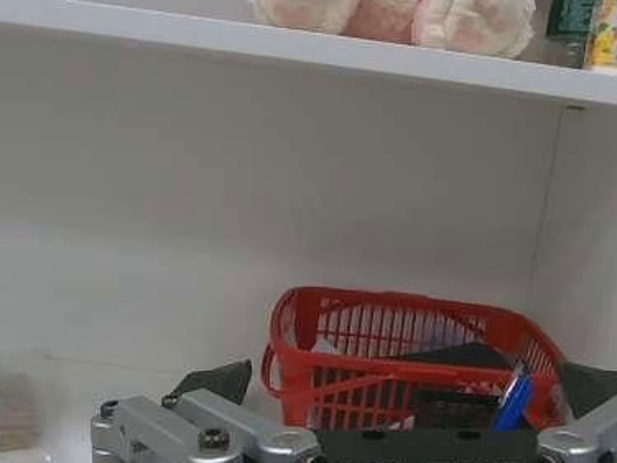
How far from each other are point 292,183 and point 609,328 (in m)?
0.334

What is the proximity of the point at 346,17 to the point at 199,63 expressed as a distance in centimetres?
25.0

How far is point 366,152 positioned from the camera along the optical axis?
2.128 feet

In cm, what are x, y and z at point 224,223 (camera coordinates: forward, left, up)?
(67.2, 8.4, 0.9)

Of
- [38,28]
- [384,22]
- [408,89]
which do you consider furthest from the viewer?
[408,89]

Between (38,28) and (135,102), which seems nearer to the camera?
(38,28)

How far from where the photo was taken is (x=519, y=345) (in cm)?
62.8

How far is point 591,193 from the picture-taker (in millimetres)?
526

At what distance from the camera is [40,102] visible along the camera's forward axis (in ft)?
2.160

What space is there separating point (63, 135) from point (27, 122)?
0.121ft

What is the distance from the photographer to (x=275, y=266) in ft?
2.228

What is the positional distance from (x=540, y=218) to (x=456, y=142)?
4.71 inches

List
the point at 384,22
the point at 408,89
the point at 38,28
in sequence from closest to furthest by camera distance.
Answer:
the point at 38,28 → the point at 384,22 → the point at 408,89

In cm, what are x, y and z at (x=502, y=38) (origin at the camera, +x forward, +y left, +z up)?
(41.2, -12.8, 12.7)

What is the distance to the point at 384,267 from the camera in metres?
0.672

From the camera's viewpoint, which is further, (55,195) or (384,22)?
(55,195)

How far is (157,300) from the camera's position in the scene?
69.4 centimetres

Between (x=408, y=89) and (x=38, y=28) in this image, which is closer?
(x=38, y=28)

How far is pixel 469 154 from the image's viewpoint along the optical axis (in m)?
0.643

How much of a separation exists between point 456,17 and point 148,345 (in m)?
0.474

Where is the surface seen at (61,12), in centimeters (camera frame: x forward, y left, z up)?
(40.1, 14.7, 13.2)

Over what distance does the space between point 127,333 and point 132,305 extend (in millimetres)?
32

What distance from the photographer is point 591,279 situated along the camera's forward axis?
1.659ft
